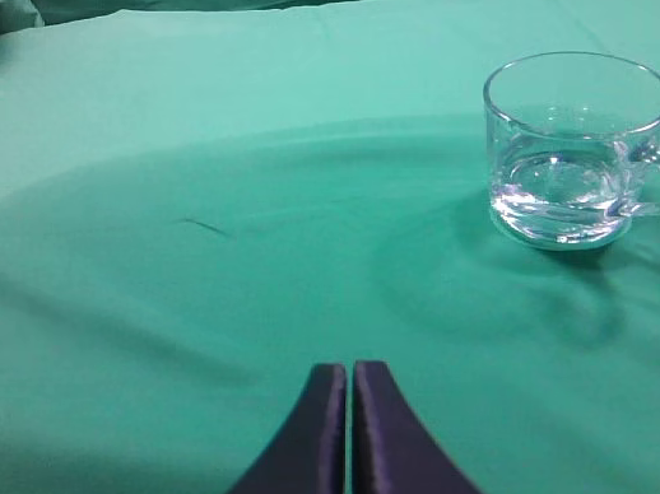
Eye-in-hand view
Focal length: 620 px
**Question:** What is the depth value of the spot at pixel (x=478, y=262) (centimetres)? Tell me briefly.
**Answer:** Seen from the camera, the spot at pixel (x=478, y=262) lies at a depth of 33.2 cm.

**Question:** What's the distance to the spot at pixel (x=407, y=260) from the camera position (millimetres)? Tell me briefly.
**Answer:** The distance between the lens and the spot at pixel (x=407, y=260) is 338 mm.

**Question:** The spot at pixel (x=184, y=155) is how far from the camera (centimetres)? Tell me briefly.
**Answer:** The distance between the lens and the spot at pixel (x=184, y=155) is 44.0 cm.

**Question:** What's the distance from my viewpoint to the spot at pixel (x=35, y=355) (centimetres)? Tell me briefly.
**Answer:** The distance from the camera to the spot at pixel (x=35, y=355) is 31.0 cm.

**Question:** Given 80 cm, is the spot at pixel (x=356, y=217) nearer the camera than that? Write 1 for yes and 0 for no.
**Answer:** 1

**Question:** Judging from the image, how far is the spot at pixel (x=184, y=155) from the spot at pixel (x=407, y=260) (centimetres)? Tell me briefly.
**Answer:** Straight-line distance, the spot at pixel (x=184, y=155) to the spot at pixel (x=407, y=260): 19.0 cm.

